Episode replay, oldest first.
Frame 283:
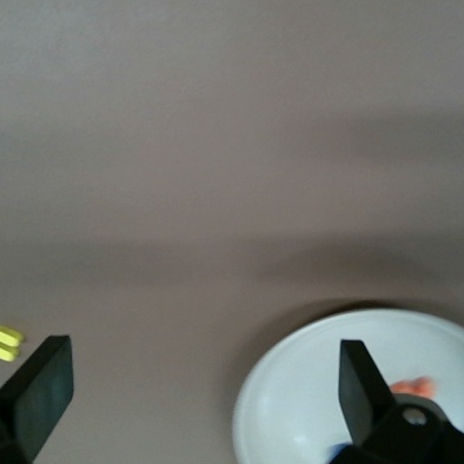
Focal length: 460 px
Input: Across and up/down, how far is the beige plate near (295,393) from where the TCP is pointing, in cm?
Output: right by 5.5 centimetres / down by 11.6 centimetres
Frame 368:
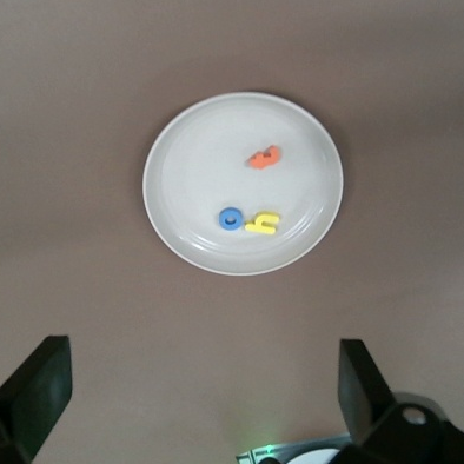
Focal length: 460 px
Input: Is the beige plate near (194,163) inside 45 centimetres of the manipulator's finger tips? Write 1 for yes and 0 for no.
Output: 1
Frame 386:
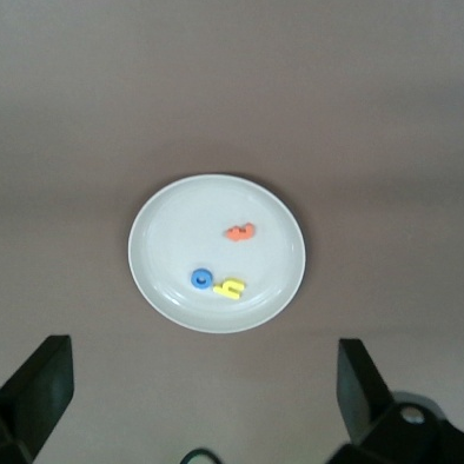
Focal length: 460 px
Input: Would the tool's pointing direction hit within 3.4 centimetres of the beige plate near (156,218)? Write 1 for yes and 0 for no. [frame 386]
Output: 0
